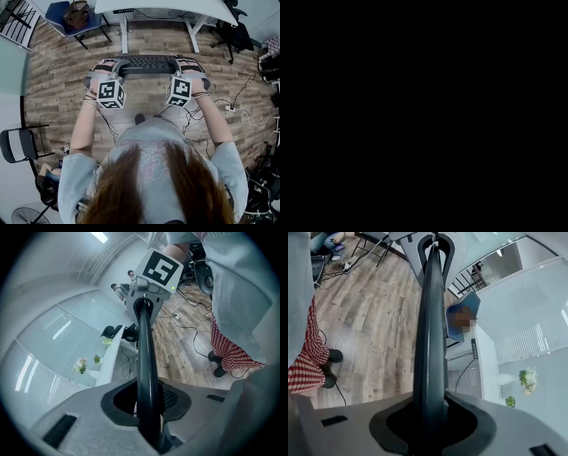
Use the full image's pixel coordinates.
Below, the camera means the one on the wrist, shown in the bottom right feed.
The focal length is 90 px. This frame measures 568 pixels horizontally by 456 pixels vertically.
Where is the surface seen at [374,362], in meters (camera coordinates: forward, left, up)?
(0.864, 0.548, -0.192)

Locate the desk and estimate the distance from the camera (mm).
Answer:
(488, 367), 585 mm

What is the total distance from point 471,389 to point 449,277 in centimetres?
136.5

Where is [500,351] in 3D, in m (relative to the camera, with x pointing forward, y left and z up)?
(0.910, -0.843, -0.093)

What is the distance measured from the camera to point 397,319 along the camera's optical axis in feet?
3.856

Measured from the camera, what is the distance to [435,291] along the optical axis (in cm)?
10.7

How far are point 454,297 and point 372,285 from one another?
2272 millimetres

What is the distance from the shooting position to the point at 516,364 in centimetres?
74.3

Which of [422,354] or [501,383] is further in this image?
[501,383]

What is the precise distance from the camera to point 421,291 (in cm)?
163.8

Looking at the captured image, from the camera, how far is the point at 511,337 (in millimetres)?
834

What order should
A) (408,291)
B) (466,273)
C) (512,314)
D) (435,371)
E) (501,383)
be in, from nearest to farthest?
1. (435,371)
2. (501,383)
3. (512,314)
4. (408,291)
5. (466,273)

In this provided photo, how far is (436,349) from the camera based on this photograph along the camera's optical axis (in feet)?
0.254

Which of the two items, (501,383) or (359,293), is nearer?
(501,383)

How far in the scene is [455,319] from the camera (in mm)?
1096

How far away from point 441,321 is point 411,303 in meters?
1.483

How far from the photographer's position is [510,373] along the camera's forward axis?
2.532 ft

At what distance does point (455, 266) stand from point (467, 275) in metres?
2.930
